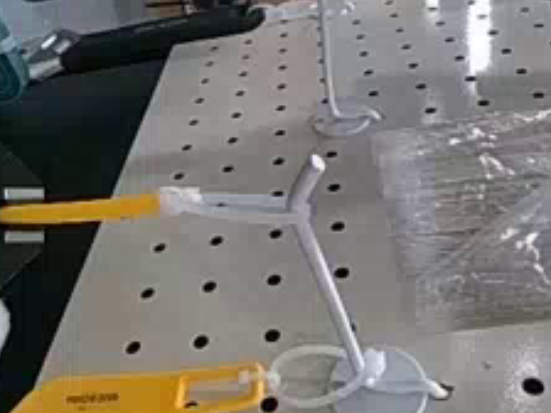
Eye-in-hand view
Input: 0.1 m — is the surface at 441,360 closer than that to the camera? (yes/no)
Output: No
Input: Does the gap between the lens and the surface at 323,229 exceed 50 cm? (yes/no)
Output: No
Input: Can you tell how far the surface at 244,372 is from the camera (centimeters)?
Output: ~17.9 cm
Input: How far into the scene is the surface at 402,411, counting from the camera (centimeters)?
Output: ~17.3 cm
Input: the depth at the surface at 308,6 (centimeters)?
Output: ~46.2 cm
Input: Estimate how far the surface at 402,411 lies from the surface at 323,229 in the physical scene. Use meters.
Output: ~0.096 m
